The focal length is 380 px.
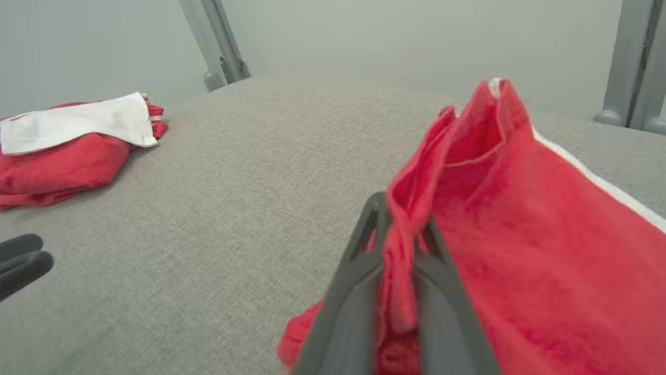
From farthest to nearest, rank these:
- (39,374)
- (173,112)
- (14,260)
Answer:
(173,112) → (39,374) → (14,260)

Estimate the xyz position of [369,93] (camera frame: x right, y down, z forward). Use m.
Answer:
(0.044, -0.111, 0.449)

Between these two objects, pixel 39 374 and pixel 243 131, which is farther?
pixel 243 131

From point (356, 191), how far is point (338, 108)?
0.531 feet

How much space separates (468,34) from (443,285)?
65.1 cm

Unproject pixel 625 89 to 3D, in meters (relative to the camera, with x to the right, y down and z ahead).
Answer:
(0.422, -0.142, 0.499)

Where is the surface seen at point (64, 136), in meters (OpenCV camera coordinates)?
(-0.255, -0.049, 0.397)

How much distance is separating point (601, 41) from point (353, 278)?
59.9cm

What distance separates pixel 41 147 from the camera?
38.7 cm

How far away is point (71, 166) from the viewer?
0.38 m

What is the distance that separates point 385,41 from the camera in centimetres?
75.5

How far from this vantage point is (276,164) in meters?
0.35

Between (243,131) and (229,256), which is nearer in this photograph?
(229,256)

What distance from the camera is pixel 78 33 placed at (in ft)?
2.77

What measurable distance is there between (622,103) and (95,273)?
66.1 centimetres

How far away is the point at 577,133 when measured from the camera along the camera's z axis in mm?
293

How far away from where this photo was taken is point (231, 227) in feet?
0.96

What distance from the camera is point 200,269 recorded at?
0.27m

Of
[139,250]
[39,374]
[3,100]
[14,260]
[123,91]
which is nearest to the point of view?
[14,260]

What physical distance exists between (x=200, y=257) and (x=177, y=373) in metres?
0.08

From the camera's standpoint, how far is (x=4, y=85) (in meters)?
0.78

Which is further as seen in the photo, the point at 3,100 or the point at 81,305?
the point at 3,100

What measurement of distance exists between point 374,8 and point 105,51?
60.0 centimetres
